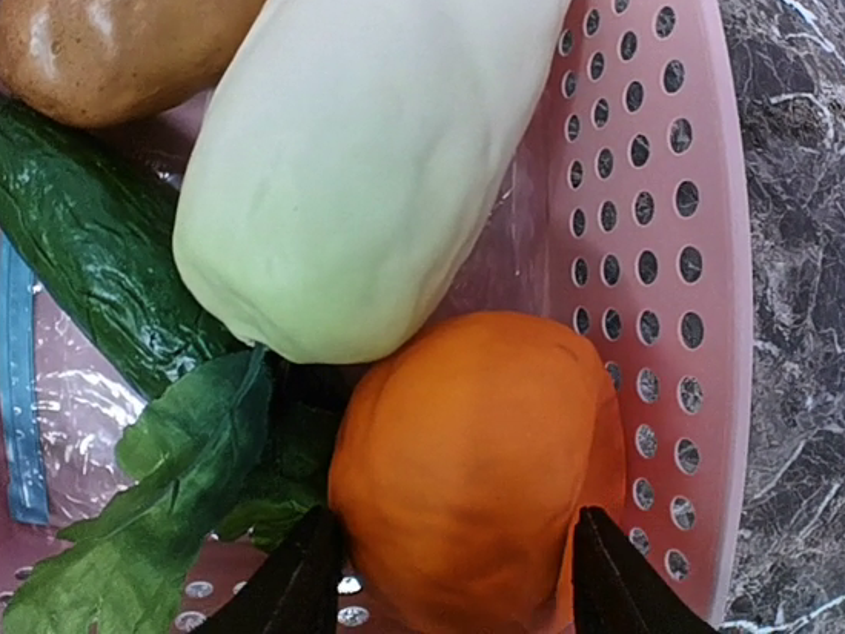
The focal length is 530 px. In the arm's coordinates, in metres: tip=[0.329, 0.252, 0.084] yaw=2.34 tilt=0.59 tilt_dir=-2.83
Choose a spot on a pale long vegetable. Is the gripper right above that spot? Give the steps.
Pale long vegetable: at (375, 97)
Spot straight below the gripper: (458, 533)
Gap right in the picture: about -0.017 m
Gap up in the picture: about 0.079 m
Picture right, in the arm's axes = (cos(yaw), sin(yaw)) = (cos(2.34), sin(2.34)) = (-0.696, 0.718)
Picture up, in the arm's axes = (-sin(yaw), cos(yaw)) = (-0.718, -0.696)
Move = gap right * picture right + gap up * picture up = -0.017 * (-0.696, 0.718) + 0.079 * (-0.718, -0.696) = (-0.045, -0.067) m
New position = tip + move = (0.329, 0.252) + (-0.045, -0.067) = (0.284, 0.185) m
Distance to move = sqrt((-0.045)^2 + (-0.067)^2) = 0.081 m
Lined up (within 0.02 m)? 0.081 >= 0.02, so no
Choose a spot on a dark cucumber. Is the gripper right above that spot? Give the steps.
Dark cucumber: at (86, 218)
Spot straight below the gripper: (458, 533)
Gap right in the picture: about -0.084 m
Gap up in the picture: about 0.064 m
Picture right, in the arm's axes = (cos(yaw), sin(yaw)) = (cos(2.34), sin(2.34)) = (-0.696, 0.718)
Picture up, in the arm's axes = (-sin(yaw), cos(yaw)) = (-0.718, -0.696)
Move = gap right * picture right + gap up * picture up = -0.084 * (-0.696, 0.718) + 0.064 * (-0.718, -0.696) = (0.013, -0.105) m
New position = tip + move = (0.329, 0.252) + (0.013, -0.105) = (0.342, 0.147) m
Distance to move = sqrt(0.013^2 + (-0.105)^2) = 0.106 m
Lined up (within 0.02 m)? 0.106 >= 0.02, so no
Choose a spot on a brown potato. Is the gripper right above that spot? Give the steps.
Brown potato: at (129, 5)
Spot straight below the gripper: (458, 533)
Gap right in the picture: about -0.073 m
Gap up in the picture: about 0.111 m
Picture right, in the arm's axes = (cos(yaw), sin(yaw)) = (cos(2.34), sin(2.34)) = (-0.696, 0.718)
Picture up, in the arm's axes = (-sin(yaw), cos(yaw)) = (-0.718, -0.696)
Move = gap right * picture right + gap up * picture up = -0.073 * (-0.696, 0.718) + 0.111 * (-0.718, -0.696) = (-0.029, -0.130) m
New position = tip + move = (0.329, 0.252) + (-0.029, -0.130) = (0.300, 0.122) m
Distance to move = sqrt((-0.029)^2 + (-0.130)^2) = 0.133 m
Lined up (within 0.02 m)? 0.133 >= 0.02, so no
